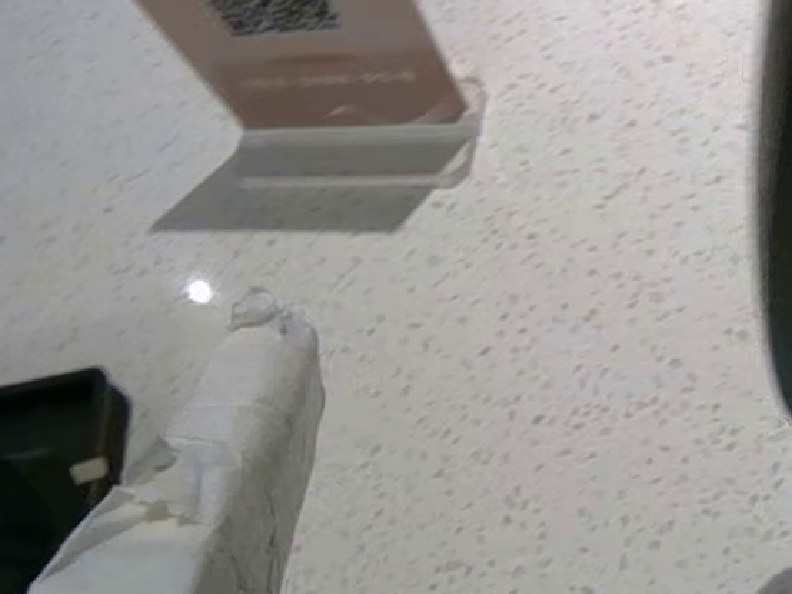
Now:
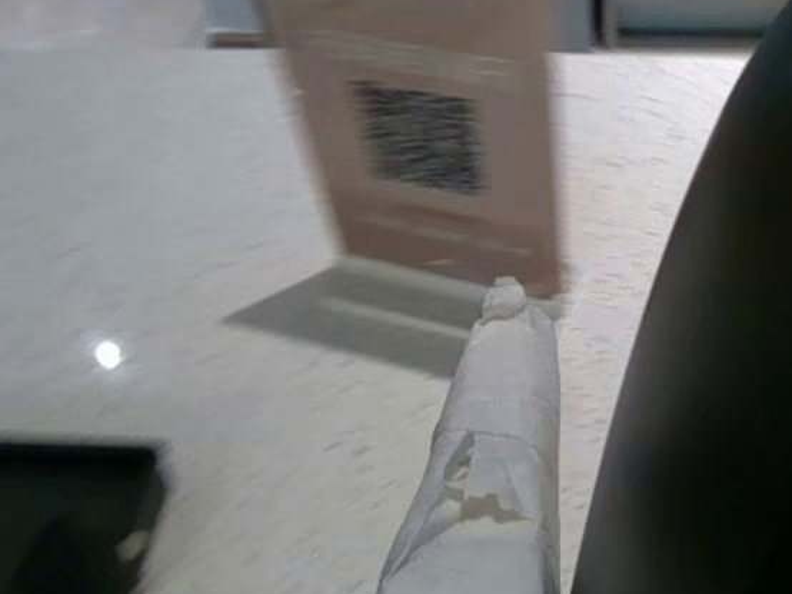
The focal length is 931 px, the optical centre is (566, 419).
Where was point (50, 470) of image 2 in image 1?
[20, 414]
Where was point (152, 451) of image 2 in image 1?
[99, 376]
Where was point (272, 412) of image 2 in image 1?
[210, 309]
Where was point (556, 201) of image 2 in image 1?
[411, 7]
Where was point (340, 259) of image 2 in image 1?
[246, 136]
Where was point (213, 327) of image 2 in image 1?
[143, 238]
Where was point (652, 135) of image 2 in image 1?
out of view
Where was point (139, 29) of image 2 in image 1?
out of view
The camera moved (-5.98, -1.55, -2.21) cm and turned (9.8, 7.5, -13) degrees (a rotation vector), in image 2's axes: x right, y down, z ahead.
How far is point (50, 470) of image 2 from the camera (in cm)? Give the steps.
Match in image 1: (20, 414)
Lens distortion: small
Corrected for the turn = (20, 414) rotated by (-9.8, -7.5, 13) degrees = (-161, 430)
Parallax in x = -161 - 50 = -211 px
Pixels from centre = -161 - 566 = -727 px
Depth = (focal length · move right - pixels from centre · move ahead) / parallax = (931 · (-5.98) - (-727) · (-2.21)) / (-211) = (-5567.38 - 1606.67) / (-211) = -7174.05 / (-211) = 34.0 cm
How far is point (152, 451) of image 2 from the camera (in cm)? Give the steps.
Match in image 1: (99, 376)
Lens distortion: small
Corrected for the turn = (99, 376) rotated by (-9.8, -7.5, 13) degrees = (-57, 411)
Parallax in x = -57 - 152 = -209 px
Pixels from centre = -57 - 566 = -623 px
Depth = (focal length · move right - pixels from centre · move ahead) / parallax = (931 · (-5.98) - (-623) · (-2.21)) / (-209) = (-5567.38 - 1376.83) / (-209) = -6944.21 / (-209) = 33.2 cm
